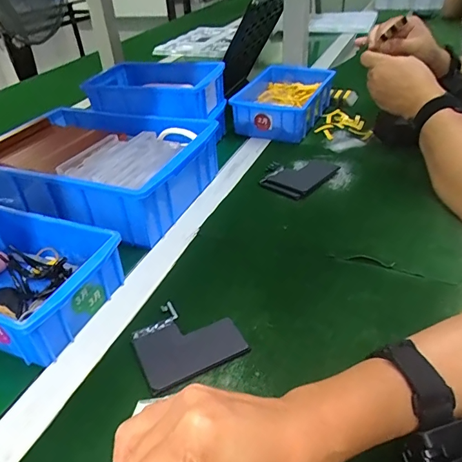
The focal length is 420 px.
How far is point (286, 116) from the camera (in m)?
0.72
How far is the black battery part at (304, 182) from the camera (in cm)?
61.8
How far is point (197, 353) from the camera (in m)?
0.38
